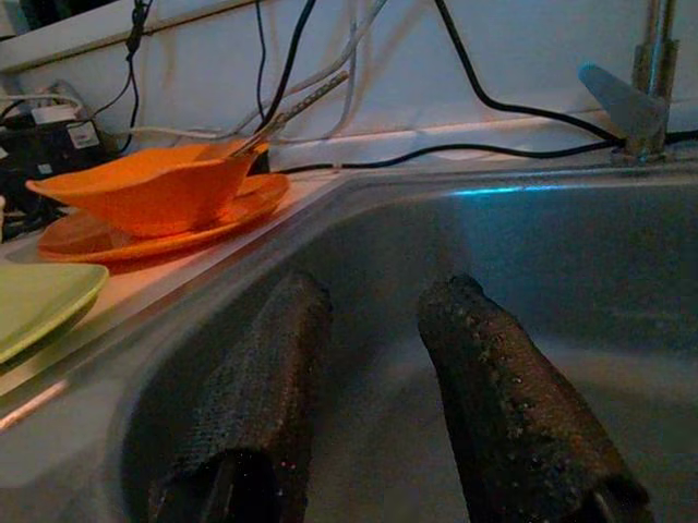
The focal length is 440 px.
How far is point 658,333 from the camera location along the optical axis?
1.100ft

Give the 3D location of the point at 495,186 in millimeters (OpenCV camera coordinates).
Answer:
(118, -54, 352)

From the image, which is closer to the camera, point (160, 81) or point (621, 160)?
point (621, 160)

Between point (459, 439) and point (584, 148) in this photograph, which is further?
point (584, 148)

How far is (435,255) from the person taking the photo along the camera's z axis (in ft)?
1.21

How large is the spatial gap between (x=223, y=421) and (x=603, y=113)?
0.41 meters

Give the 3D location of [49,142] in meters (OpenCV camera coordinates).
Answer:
(-0.389, -0.145, 0.564)

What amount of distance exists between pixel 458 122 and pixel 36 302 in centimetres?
36.5

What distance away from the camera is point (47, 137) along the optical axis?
1.846 feet

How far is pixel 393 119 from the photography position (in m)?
0.45

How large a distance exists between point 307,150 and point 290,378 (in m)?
0.46

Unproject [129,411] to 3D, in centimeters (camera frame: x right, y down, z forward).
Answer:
(-8.4, 6.0, 16.5)

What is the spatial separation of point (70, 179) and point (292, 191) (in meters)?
0.19

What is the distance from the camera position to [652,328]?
335 mm

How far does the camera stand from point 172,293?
0.25 metres

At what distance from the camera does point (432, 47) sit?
0.40m

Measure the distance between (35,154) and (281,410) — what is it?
2.156ft

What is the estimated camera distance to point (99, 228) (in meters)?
0.38

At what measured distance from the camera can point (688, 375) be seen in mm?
330

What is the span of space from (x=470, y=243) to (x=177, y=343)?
0.25 m

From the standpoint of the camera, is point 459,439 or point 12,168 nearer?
point 459,439

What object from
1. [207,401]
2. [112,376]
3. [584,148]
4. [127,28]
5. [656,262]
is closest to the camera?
[207,401]

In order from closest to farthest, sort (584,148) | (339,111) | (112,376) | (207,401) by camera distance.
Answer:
(207,401) → (112,376) → (584,148) → (339,111)
